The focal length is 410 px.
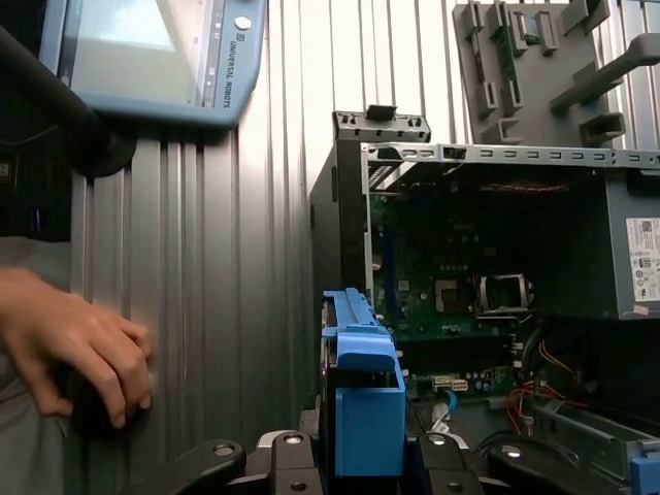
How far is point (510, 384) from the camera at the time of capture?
49.1 centimetres

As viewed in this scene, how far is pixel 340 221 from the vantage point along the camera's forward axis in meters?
0.316

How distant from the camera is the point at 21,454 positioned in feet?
1.943

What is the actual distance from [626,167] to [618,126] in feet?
0.672

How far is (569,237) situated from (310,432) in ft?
1.309

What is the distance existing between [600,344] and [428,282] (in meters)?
0.235

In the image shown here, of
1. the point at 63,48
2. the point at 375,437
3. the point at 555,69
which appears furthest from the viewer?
the point at 555,69

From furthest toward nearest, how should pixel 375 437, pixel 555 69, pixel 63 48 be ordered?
pixel 555 69 > pixel 63 48 > pixel 375 437

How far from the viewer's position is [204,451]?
0.333 feet

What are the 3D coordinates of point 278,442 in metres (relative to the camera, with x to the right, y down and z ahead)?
(-0.014, 0.051, 0.108)

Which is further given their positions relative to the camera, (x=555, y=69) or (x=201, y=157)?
(x=555, y=69)

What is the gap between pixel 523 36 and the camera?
0.541m

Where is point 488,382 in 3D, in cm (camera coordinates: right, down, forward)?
(18.9, 15.4, 48.6)

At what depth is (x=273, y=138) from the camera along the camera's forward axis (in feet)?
1.607

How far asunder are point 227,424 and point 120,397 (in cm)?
12.4

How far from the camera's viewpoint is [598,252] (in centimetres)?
38.6

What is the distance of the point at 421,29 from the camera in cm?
53.7

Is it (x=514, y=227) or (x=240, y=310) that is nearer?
(x=240, y=310)

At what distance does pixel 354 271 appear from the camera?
314 mm

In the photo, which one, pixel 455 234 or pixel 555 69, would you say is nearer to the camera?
pixel 455 234

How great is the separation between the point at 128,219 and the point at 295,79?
0.847 feet

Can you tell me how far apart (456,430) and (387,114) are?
14.44 inches

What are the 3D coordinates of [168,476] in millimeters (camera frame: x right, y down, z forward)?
(-36, 50, 90)
